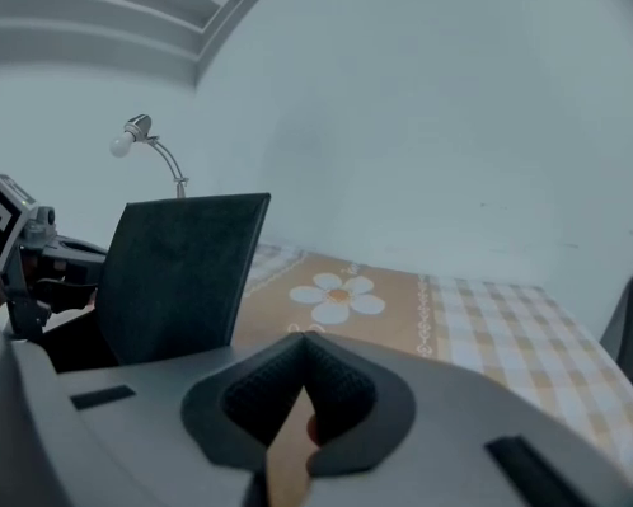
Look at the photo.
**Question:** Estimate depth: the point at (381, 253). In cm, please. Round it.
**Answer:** 48 centimeters

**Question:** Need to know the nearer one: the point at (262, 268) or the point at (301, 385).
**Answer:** the point at (301, 385)

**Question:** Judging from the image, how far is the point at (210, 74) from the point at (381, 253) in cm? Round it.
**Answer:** 96 centimeters

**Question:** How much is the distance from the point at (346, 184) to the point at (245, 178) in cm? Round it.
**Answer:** 35 centimeters

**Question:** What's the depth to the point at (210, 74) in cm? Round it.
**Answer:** 53 centimeters

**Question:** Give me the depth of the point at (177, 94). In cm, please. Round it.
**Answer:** 53 centimeters

